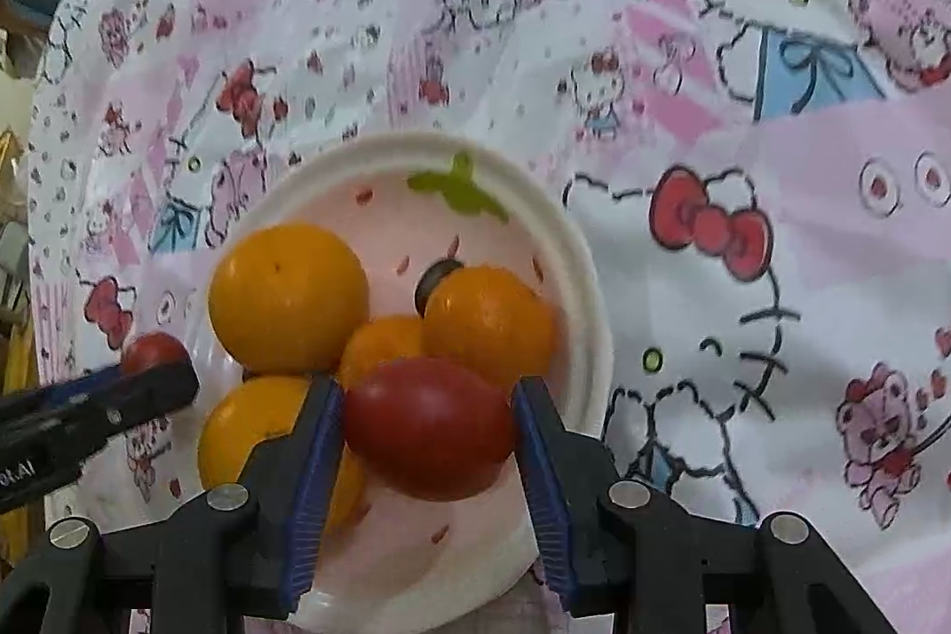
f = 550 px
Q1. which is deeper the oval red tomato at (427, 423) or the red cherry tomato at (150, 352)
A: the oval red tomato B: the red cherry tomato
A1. B

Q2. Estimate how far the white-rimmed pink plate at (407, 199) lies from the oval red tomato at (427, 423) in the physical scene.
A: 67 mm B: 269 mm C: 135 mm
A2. C

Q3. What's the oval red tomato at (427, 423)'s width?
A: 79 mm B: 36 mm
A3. B

